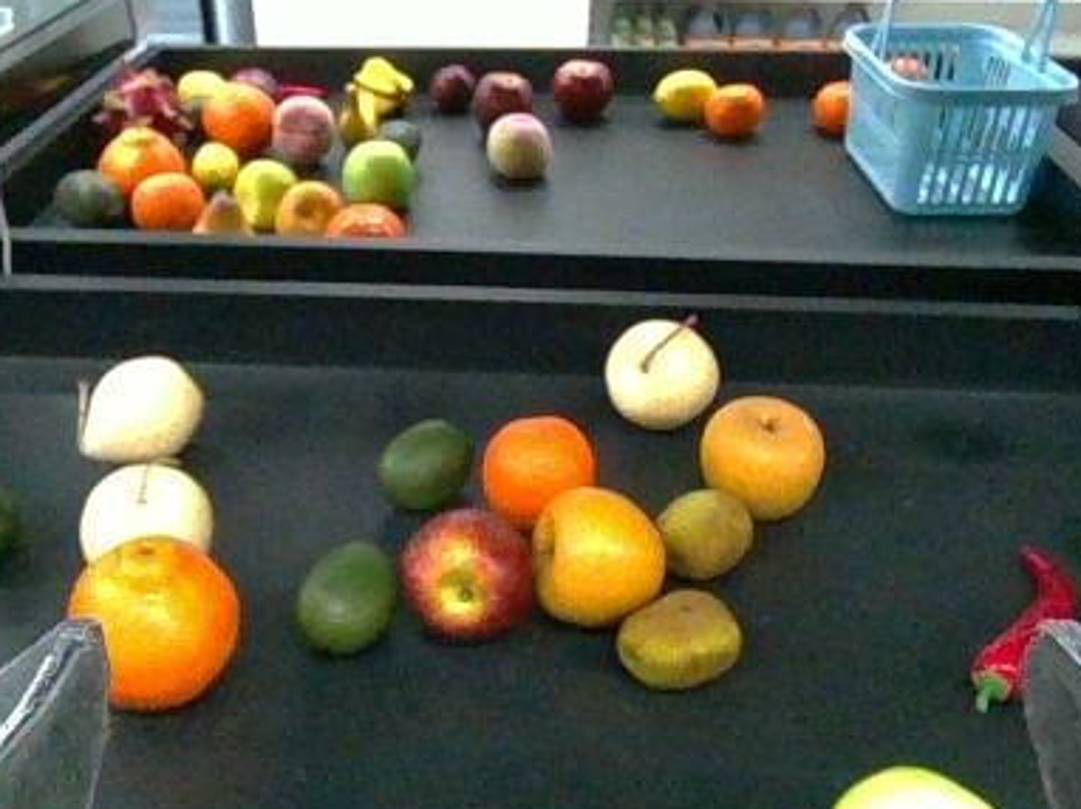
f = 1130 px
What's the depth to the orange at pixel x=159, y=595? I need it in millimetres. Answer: 624
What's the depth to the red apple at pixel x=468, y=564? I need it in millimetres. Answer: 691
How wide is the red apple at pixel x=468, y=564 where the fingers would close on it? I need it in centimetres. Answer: 7.9
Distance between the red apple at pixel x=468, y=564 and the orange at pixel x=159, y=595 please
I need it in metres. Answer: 0.184
